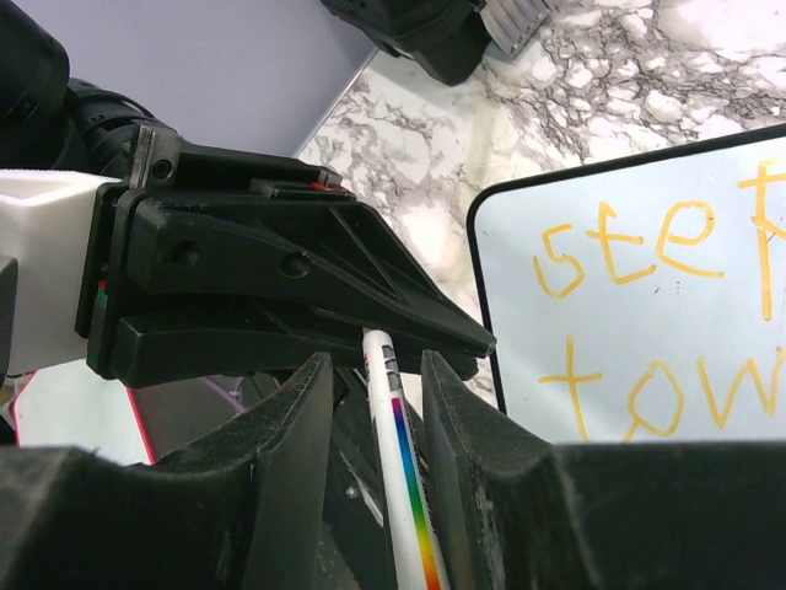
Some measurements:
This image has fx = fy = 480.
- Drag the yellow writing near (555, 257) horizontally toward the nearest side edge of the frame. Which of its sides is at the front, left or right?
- Right.
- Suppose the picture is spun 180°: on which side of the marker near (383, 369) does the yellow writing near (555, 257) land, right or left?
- Left.
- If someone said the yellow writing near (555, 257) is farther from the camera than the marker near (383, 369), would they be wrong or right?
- Right.
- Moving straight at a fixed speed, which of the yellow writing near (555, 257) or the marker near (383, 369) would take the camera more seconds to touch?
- The yellow writing.
